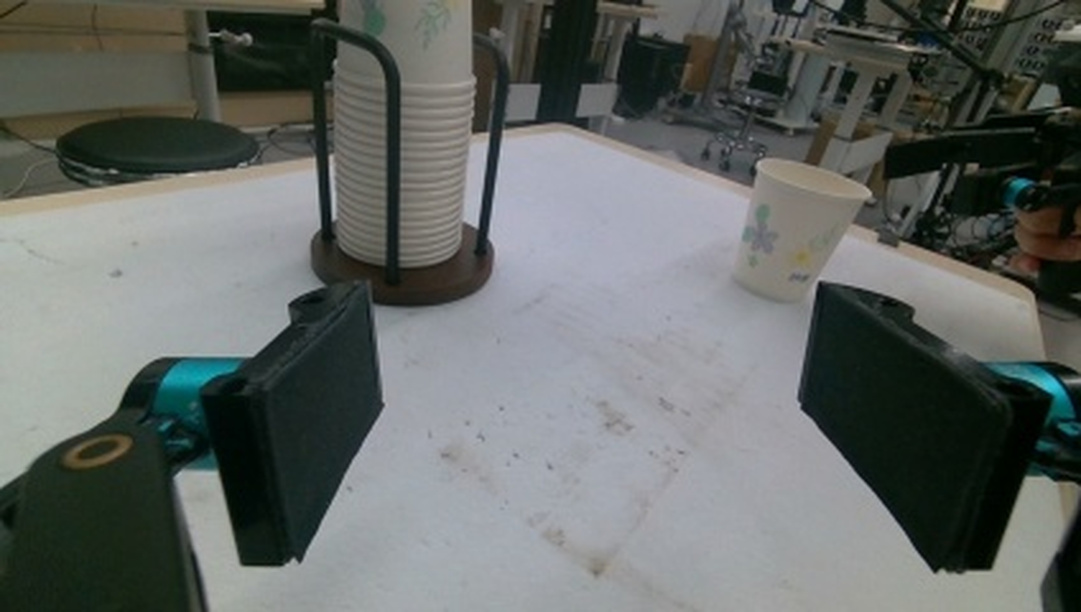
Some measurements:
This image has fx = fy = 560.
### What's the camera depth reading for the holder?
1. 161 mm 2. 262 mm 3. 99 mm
2.

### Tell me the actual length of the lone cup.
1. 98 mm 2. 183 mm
1.

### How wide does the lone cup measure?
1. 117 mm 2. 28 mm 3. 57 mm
3.

